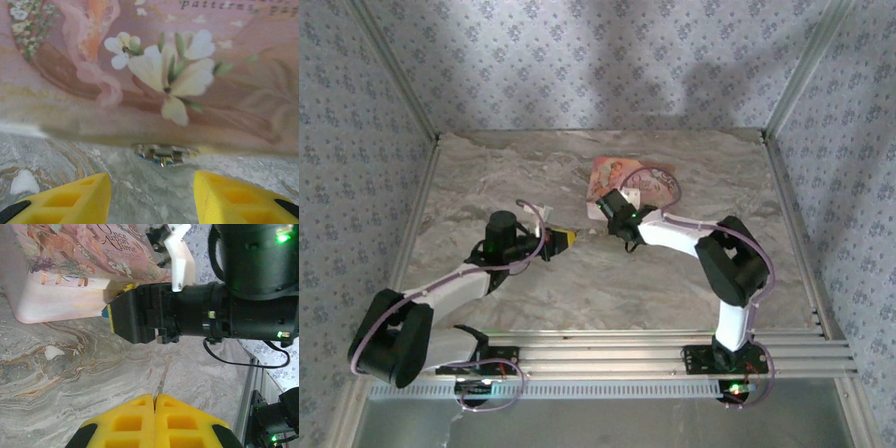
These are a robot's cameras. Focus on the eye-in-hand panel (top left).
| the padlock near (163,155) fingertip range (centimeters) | 3.6 |
